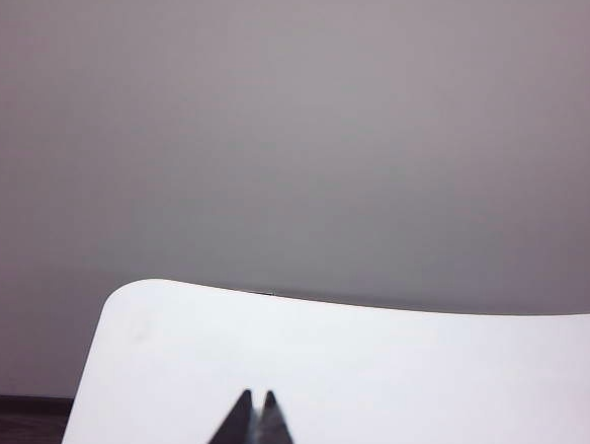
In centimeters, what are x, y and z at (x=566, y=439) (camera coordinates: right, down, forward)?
(24.7, 19.8, 41.6)

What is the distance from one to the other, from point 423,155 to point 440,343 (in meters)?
0.41

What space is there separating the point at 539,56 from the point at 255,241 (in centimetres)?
57.7

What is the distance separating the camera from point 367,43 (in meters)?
0.71

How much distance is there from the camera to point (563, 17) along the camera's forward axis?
0.72 m

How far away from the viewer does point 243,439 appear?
8.1cm

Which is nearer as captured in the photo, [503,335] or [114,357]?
[114,357]

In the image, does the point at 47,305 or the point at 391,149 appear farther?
the point at 47,305

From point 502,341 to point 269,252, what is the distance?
0.47 m

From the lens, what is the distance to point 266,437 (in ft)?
0.27

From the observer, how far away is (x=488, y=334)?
0.53m

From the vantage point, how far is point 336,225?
2.858ft

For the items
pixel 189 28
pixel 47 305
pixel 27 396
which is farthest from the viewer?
pixel 27 396

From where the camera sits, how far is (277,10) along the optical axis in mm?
668

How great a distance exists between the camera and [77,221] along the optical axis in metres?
0.81

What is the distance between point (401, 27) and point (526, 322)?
457 millimetres

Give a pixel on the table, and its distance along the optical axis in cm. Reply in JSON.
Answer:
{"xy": [394, 376], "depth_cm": 44.2}

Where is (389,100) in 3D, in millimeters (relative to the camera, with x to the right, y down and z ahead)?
(155, -199, 757)
